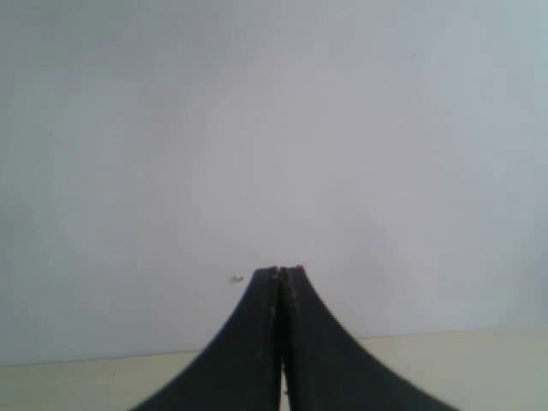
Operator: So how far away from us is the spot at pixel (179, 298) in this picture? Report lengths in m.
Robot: About 0.698 m.
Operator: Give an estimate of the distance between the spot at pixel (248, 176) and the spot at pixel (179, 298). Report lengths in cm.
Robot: Estimated: 23.1 cm.
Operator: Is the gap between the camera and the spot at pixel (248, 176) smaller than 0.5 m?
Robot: no
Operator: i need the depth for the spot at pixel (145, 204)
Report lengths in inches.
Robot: Estimated at 26.1 in.
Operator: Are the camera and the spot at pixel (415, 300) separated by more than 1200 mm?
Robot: no
